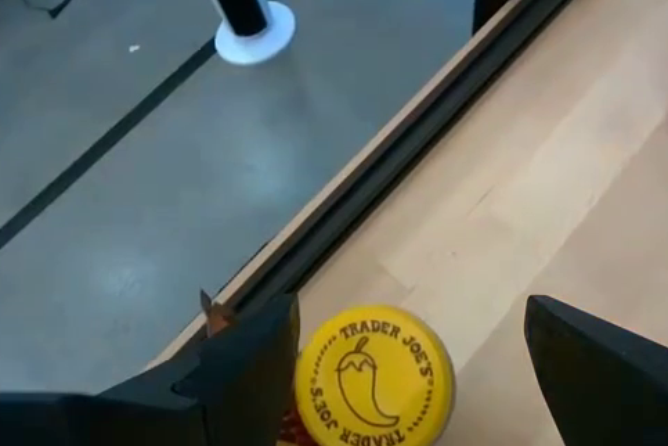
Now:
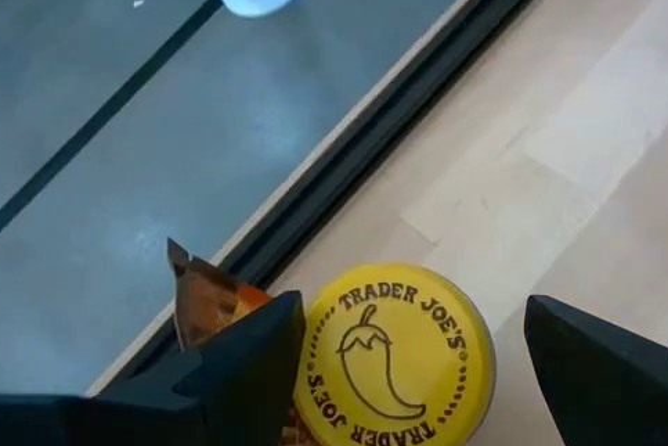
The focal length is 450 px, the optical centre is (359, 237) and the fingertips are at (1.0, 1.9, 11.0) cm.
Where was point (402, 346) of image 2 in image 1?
[385, 371]
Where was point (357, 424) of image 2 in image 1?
[346, 428]
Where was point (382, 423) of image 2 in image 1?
[365, 428]
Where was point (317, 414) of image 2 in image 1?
[315, 418]
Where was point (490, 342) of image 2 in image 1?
[452, 373]
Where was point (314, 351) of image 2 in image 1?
[317, 368]
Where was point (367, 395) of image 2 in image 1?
[355, 406]
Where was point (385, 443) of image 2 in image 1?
[366, 444]
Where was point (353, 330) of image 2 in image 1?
[349, 355]
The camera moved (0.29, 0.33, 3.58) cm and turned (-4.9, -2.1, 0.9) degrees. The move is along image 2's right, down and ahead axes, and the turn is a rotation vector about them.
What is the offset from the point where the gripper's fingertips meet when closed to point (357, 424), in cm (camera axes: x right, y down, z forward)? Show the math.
In image 1: (346, 428)
Lens distortion: small
With the camera's turn undone = (346, 428) rotated by (4.9, 2.1, -0.9) degrees = (365, 384)
Shift in y = 384 - 424 = -40 px
Pixels from centre = 384 - 237 = 147 px
Depth = (focal length × move down - pixels from centre × move ahead) / shift = (450 × 0.33 - 147 × 3.58) / (-40) = (148.5 - 526.26) / (-40) = -377.76 / (-40) = 9.4 cm
Right of the camera = (x - centre x) × depth / focal length = (357 - 359) × 9.4 / 450 = 0.0 cm
Down from the camera = (y - centre y) × depth / focal length = (424 - 237) × 9.4 / 450 = 3.9 cm
From the fingertips = (right, down, depth) - fingertips = (0.0, 3.9, 9.4) - (1.0, 1.9, 11.0) = (-1.0, 2.0, -1.6) cm
Between the fingers? maybe
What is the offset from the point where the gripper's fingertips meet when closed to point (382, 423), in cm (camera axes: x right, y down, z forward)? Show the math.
In image 1: (365, 428)
Lens distortion: small
With the camera's turn undone = (365, 428) rotated by (4.9, 2.1, -0.9) degrees = (384, 384)
Shift in y = 384 - 423 = -39 px
Pixels from centre = 384 - 237 = 147 px
Depth = (focal length × move down - pixels from centre × move ahead) / shift = (450 × 0.33 - 147 × 3.58) / (-39) = (148.5 - 526.26) / (-39) = -377.76 / (-39) = 9.7 cm
Right of the camera = (x - centre x) × depth / focal length = (382 - 359) × 9.7 / 450 = 0.5 cm
Down from the camera = (y - centre y) × depth / focal length = (423 - 237) × 9.7 / 450 = 4.0 cm
From the fingertips = (right, down, depth) - fingertips = (0.5, 4.0, 9.7) - (1.0, 1.9, 11.0) = (-0.5, 2.1, -1.3) cm
Between the fingers? maybe
